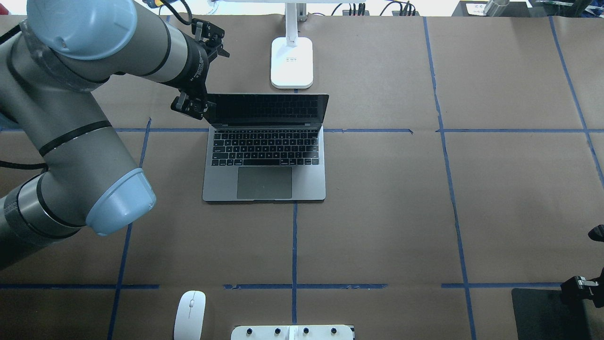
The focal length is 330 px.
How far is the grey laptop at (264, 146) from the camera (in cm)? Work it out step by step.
True size ≈ 31.0 cm
Edges: (206, 146), (323, 146)
Size in the image = 323 − 206 = 117 px
Depth = focal length × true size ÷ size in the image = 330 × 31.0 ÷ 117 = 87.4 cm
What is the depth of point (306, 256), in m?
0.78
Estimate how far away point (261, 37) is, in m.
1.01
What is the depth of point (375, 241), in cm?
79.2
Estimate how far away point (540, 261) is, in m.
0.79
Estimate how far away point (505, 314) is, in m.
0.74
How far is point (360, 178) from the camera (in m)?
0.85
